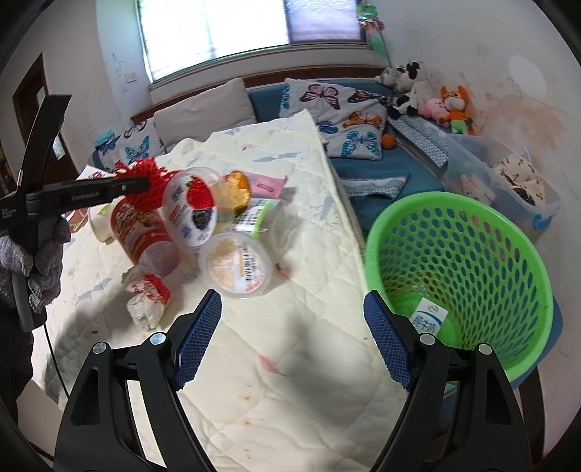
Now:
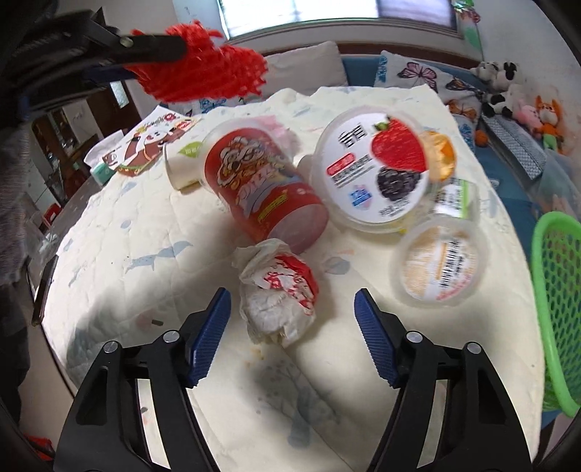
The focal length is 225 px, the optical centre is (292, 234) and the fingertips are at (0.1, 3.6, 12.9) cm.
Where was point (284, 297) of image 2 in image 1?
[142, 295]
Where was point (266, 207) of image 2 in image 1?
[136, 247]
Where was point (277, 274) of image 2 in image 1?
[137, 283]
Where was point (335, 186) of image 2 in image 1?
[174, 227]
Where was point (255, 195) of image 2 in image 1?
[131, 240]
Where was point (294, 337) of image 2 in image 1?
[152, 319]
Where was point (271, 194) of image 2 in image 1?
[138, 239]
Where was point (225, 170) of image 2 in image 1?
[118, 227]
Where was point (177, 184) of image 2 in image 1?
[101, 238]
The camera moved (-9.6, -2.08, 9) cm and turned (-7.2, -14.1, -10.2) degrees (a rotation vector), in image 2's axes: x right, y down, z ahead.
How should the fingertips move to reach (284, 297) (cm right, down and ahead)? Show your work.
Match in image 1: (142, 295)
Lens distortion: too large to triangulate
Depth by eye: about 11.4 cm
Right of the camera = (x - centre x) * depth / focal length = (284 - 292) * 11.4 / 225 = -0.4 cm
Down from the camera = (y - centre y) * depth / focal length = (297 - 234) * 11.4 / 225 = 3.2 cm
From the fingertips = (right, down, depth) - fingertips = (-0.4, 3.2, 11.4) - (0.1, 3.6, 12.9) = (-0.5, -0.4, -1.5) cm
If I closed now, would that point be between the fingertips? yes
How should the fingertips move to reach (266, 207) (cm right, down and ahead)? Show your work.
Match in image 1: (136, 247)
Lens distortion: too large to triangulate
Depth by eye: about 14.1 cm
Right of the camera = (x - centre x) * depth / focal length = (266 - 292) * 14.1 / 225 = -1.6 cm
Down from the camera = (y - centre y) * depth / focal length = (207 - 234) * 14.1 / 225 = -1.7 cm
From the fingertips = (right, down, depth) - fingertips = (-1.6, -1.7, 14.1) - (0.1, 3.6, 12.9) = (-1.7, -5.3, 1.2) cm
If I closed now, would that point be between the fingertips? no
